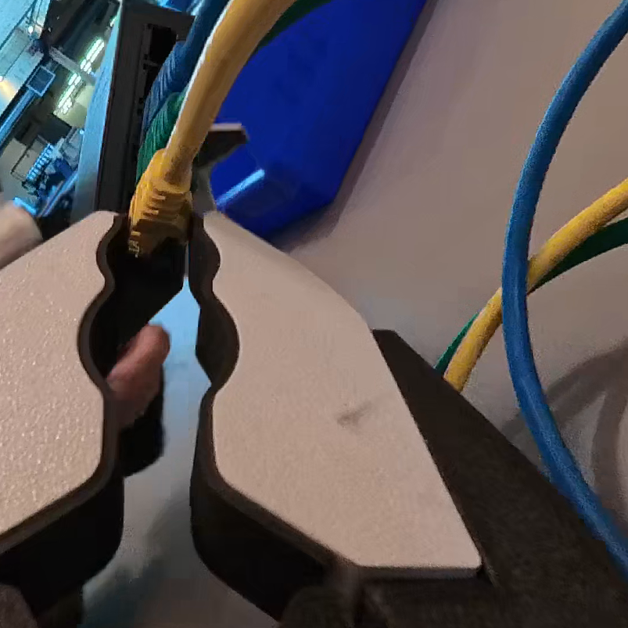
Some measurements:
Depth-wise, of the spot at (597, 397) and the spot at (319, 287), the nearer is the spot at (319, 287).
Depth-wise, of the spot at (215, 599) and the spot at (581, 485), the nearer is the spot at (581, 485).
Depth-wise, of the spot at (272, 460) and the spot at (134, 346), the nearer is the spot at (272, 460).
The z-distance from the camera to the spot at (475, 386) is 9.3 inches.
